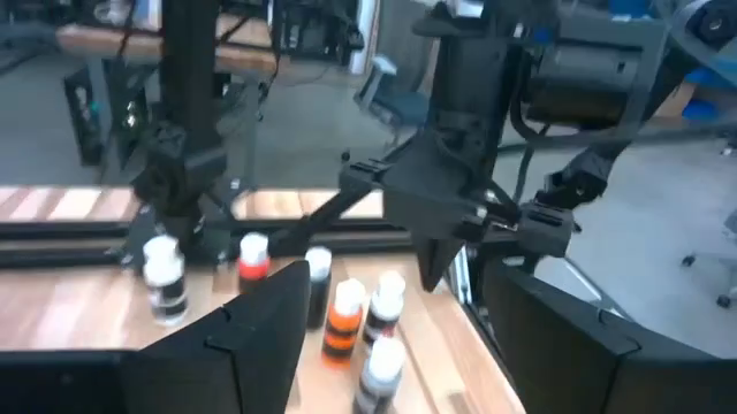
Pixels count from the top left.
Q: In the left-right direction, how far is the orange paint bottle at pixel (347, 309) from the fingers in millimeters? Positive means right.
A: -33
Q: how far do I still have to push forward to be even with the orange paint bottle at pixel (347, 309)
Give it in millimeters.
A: 204
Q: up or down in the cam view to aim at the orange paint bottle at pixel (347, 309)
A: down
